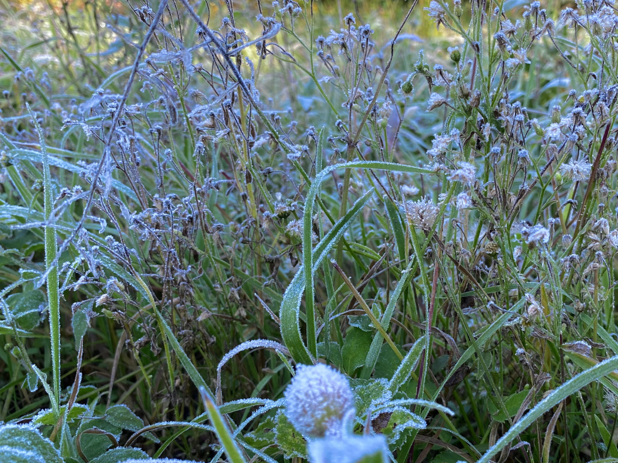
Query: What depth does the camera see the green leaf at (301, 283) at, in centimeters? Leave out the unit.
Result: 31.6
